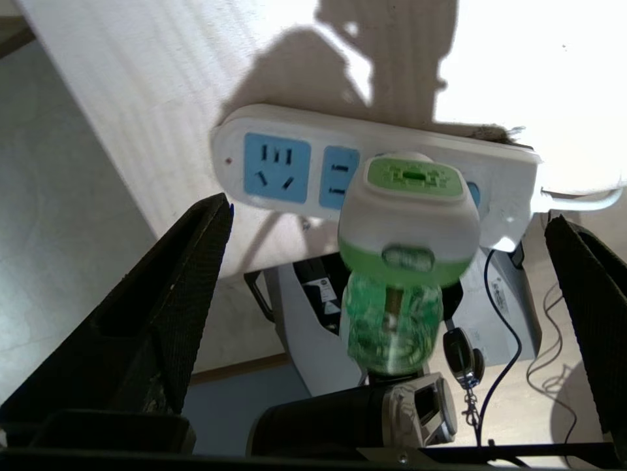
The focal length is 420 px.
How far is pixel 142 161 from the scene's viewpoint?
28.7 cm

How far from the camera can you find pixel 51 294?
1.517 m

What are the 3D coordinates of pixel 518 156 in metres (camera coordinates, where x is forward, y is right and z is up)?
(0.206, 0.105, 0.041)

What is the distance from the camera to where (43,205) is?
4.326 feet

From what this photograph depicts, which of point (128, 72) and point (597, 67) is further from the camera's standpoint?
point (128, 72)

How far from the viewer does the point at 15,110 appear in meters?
1.156

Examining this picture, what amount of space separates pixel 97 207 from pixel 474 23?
1295 mm

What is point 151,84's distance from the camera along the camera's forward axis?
262mm

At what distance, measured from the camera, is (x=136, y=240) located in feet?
4.339

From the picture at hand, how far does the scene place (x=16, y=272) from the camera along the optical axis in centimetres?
150.0

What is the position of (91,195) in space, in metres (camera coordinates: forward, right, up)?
(1.264, -0.629, 0.115)

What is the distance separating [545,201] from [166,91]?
0.227m

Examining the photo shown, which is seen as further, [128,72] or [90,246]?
[90,246]

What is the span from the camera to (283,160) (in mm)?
233

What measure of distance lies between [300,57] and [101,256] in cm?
134.1

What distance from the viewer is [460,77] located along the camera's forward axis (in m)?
0.207

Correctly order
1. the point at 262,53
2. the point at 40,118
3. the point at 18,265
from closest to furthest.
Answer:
the point at 262,53 < the point at 40,118 < the point at 18,265

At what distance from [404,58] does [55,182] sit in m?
1.305

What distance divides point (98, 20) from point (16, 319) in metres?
1.709

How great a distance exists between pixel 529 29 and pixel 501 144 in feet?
0.182

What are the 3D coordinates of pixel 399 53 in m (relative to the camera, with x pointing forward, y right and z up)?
(0.211, 0.044, 0.093)

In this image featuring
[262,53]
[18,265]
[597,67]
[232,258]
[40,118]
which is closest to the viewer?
[597,67]
